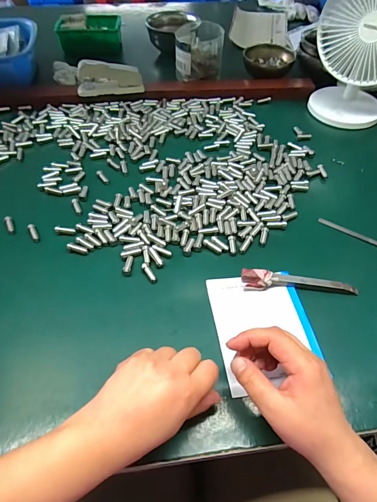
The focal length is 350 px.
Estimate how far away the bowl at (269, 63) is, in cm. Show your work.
Edge pixels: (243, 60), (295, 60)
Actual size ≈ 11.7 cm
Size in the image = 295 − 243 = 52 px
Depth = focal length × actual size / size in the image = 350 × 11.7 / 52 = 78.7 cm
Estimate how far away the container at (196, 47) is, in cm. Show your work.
Edge pixels: (201, 20), (201, 79)
Actual size ≈ 12.9 cm
Size in the image = 79 − 20 = 59 px
Depth = focal length × actual size / size in the image = 350 × 12.9 / 59 = 76.5 cm
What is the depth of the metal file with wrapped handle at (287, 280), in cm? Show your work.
Edge pixels: (241, 280), (355, 288)
Actual size ≈ 13.7 cm
Size in the image = √((355 − 241)² + (288 − 280)²) = 114 px
Depth = focal length × actual size / size in the image = 350 × 13.7 / 114 = 42.1 cm
